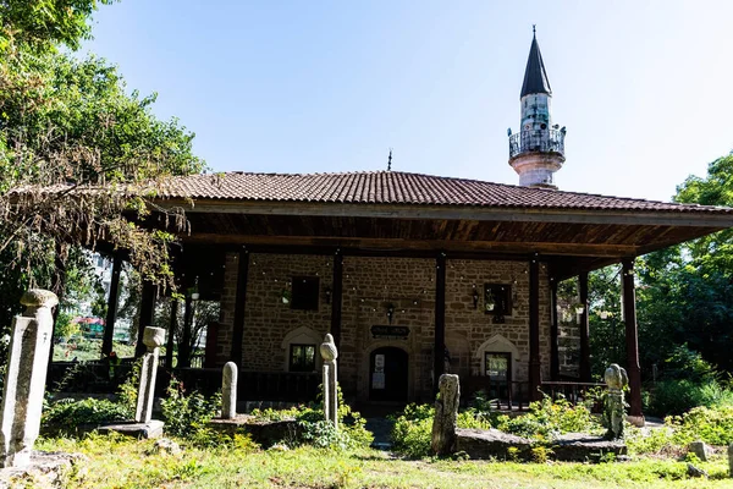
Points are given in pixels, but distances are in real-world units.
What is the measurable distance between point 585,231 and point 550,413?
3.52 m

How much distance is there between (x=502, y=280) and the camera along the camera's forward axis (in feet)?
40.6

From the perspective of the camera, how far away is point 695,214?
8.52 meters

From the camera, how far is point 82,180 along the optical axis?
660 centimetres

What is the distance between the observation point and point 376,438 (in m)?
7.62

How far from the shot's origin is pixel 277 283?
40.3 feet

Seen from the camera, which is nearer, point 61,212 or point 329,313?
point 61,212

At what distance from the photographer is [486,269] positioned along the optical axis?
12.4 m

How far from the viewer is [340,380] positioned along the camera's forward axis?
11859 millimetres

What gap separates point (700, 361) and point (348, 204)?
11.0 metres

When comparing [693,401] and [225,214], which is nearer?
[225,214]

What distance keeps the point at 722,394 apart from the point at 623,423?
6.72 m

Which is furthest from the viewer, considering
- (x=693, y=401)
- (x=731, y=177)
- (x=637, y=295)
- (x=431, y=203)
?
(x=637, y=295)

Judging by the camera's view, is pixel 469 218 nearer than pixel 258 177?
Yes

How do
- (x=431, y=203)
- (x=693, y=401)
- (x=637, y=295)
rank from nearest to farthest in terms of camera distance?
1. (x=431, y=203)
2. (x=693, y=401)
3. (x=637, y=295)

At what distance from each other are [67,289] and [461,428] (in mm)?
11679

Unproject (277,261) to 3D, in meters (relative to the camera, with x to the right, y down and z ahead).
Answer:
(-2.05, 0.38, 12.38)

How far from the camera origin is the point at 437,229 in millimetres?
9875

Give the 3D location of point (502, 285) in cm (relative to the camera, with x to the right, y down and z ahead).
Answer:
(316, 95, 1239)

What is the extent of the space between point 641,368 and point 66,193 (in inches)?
628

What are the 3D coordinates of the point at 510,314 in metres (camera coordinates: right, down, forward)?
(3.29, 1.61, 12.22)

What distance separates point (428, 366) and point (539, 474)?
676cm

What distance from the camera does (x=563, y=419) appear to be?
7395 millimetres
